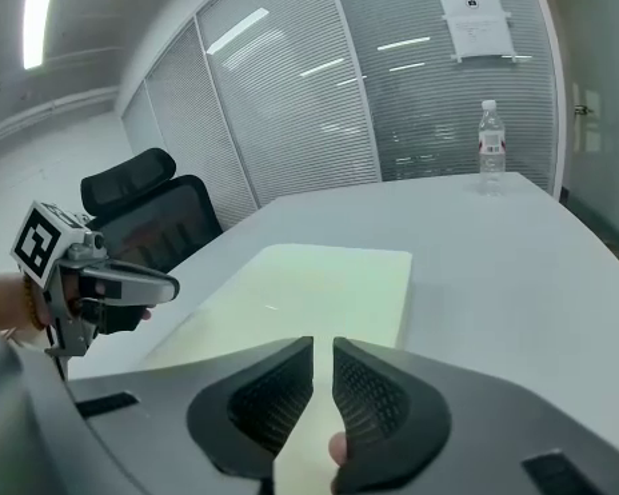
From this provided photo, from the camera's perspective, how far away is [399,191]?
578mm

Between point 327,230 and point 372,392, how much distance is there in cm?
42.5

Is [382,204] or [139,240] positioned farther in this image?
[139,240]

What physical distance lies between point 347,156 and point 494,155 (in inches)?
37.95

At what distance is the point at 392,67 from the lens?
80.1cm

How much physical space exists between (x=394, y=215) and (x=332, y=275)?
0.973ft

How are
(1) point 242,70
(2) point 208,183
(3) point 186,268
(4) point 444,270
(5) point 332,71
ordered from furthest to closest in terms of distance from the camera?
(2) point 208,183
(1) point 242,70
(5) point 332,71
(3) point 186,268
(4) point 444,270

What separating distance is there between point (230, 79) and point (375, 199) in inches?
60.48

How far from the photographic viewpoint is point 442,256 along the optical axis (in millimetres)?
277

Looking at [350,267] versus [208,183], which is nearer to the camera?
[350,267]

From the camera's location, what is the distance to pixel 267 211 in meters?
0.797

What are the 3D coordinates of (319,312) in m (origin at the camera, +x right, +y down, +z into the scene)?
(0.009, 0.064, 0.191)

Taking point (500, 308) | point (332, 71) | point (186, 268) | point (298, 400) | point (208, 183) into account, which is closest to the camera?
point (298, 400)

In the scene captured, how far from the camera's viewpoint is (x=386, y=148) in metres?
1.068

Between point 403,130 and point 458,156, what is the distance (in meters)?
0.348

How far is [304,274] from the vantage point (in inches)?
9.92

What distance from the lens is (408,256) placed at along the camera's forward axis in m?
0.221

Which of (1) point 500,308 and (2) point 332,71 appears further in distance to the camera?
(2) point 332,71

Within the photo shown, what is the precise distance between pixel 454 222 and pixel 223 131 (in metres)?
1.796

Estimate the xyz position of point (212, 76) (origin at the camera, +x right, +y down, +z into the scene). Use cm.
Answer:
(-80.5, -136.3, 125.9)

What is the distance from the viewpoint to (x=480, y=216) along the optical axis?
1.080ft

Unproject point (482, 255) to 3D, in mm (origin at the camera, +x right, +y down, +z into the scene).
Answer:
(263, 13, 247)

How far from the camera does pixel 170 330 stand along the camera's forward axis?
1.041 ft
